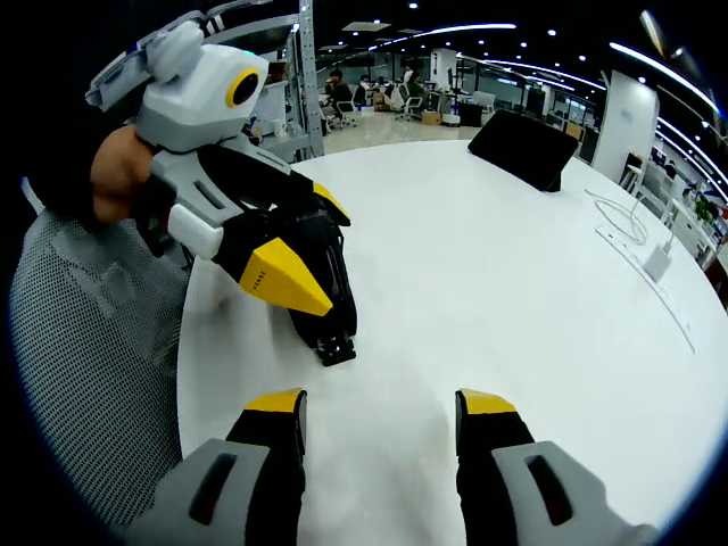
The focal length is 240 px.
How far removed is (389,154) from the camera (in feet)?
1.488

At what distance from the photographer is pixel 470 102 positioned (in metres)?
3.741

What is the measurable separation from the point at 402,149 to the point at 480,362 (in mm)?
475

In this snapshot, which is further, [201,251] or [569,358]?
[569,358]

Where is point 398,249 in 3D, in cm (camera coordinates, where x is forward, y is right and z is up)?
(24.0, 2.5, 3.0)

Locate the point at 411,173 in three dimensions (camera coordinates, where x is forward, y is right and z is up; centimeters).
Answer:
(37.5, 6.3, 17.8)

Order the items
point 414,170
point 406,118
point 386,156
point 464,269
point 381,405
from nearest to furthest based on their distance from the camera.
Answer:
point 381,405, point 464,269, point 414,170, point 386,156, point 406,118

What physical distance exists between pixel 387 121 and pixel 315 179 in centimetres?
454.2

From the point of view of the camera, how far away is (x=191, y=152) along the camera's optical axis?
10.2 centimetres

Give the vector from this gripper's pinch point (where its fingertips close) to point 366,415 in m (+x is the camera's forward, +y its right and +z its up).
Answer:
(0.009, -0.008, -0.023)

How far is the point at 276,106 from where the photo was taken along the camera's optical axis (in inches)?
32.17

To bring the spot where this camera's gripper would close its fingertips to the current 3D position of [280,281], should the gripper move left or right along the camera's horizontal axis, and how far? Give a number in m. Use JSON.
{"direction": "left", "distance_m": 0.048}

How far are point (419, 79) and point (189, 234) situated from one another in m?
5.970

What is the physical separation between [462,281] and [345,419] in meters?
0.149

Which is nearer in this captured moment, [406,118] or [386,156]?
[386,156]

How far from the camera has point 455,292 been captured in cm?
19.8

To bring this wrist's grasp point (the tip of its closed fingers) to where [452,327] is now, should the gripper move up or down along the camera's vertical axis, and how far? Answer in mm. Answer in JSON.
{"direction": "up", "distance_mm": 26}

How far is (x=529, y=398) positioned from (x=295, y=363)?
0.557 feet

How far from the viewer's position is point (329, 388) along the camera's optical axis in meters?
0.148

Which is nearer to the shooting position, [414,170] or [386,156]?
[414,170]

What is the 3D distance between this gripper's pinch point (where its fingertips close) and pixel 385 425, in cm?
2.8

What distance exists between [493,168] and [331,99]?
409.4 centimetres

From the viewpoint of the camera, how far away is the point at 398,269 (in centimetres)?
22.1

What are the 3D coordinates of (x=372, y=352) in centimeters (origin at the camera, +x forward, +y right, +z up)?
(16.6, -0.1, -5.1)

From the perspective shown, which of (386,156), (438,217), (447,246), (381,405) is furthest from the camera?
(386,156)

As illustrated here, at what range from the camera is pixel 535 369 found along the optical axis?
142mm

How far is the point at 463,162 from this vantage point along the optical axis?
0.422 m
